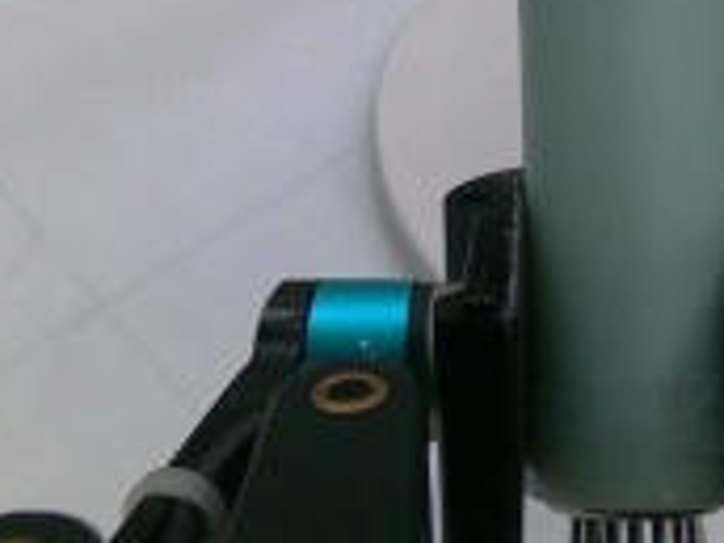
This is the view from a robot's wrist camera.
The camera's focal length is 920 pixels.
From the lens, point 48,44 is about 12 inches away.
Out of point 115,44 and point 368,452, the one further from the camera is point 115,44.
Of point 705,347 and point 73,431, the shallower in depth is point 705,347.
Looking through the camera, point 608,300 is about 3 inches away.
